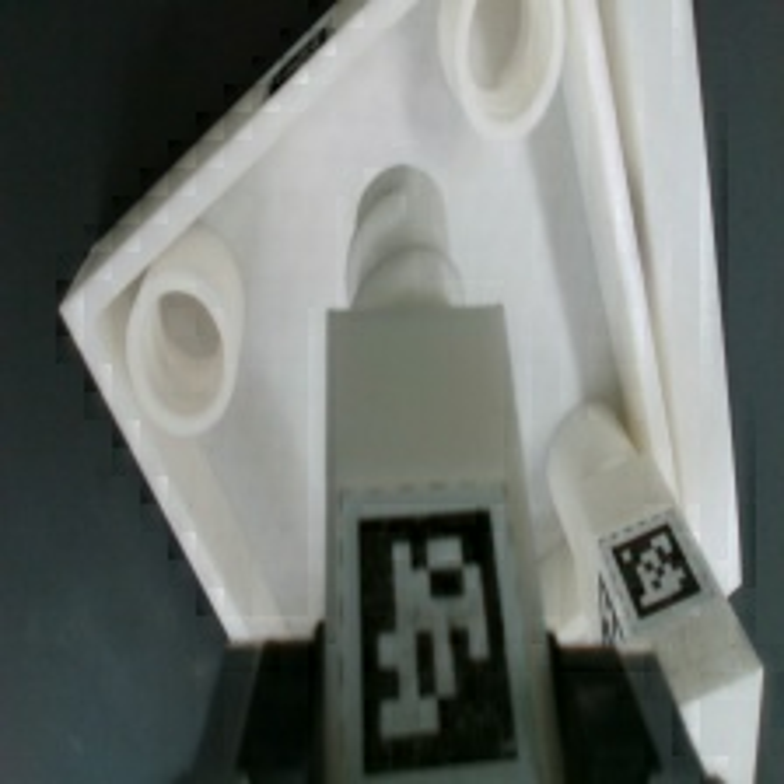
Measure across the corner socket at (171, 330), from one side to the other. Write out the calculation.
Physical size ≈ 3.4 cm
Edges: (127, 330), (239, 330)
Apparent size = 239 - 127 = 112 px
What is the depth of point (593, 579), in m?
0.20
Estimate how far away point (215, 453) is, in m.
0.22
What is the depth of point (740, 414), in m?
0.25
